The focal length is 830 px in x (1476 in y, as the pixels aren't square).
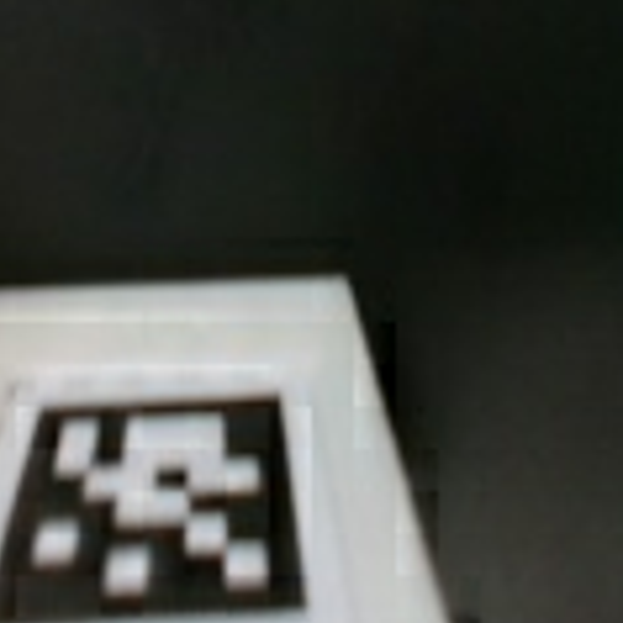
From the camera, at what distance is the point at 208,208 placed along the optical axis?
8.7 centimetres

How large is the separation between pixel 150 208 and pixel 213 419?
0.020 meters

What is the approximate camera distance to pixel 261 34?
8.4 cm

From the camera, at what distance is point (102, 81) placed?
83 millimetres

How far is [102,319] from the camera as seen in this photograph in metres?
0.083

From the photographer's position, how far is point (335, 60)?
0.086m

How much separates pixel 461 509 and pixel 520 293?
0.60 inches

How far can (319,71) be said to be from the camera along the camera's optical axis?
0.086 metres

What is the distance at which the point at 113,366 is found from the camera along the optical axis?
0.254 feet

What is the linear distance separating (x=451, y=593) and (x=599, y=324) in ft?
0.077

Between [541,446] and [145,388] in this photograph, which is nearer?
[145,388]

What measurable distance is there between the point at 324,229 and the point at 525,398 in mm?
25

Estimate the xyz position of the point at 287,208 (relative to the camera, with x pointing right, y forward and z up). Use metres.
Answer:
(-0.003, 0.088, 0.006)

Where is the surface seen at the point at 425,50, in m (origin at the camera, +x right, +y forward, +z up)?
(0.012, 0.086, 0.015)

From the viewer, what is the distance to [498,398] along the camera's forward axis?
9.5cm

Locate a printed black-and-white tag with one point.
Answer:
(155, 509)
